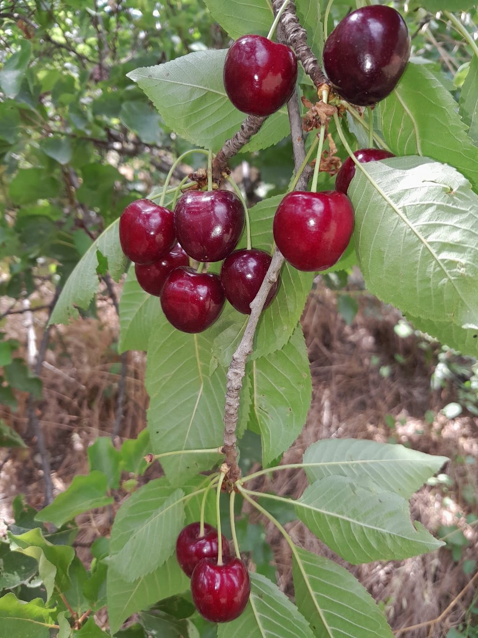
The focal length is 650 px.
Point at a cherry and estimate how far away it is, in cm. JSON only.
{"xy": [366, 54], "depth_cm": 16.6}
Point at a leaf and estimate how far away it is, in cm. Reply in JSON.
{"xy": [182, 400], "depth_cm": 25.5}
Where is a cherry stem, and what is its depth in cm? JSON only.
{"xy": [320, 145], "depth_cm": 17.7}
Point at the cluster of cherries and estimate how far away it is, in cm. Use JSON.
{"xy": [212, 573], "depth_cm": 20.8}
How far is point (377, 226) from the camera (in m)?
0.172
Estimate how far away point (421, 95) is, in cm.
19.0
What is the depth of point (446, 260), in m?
0.160
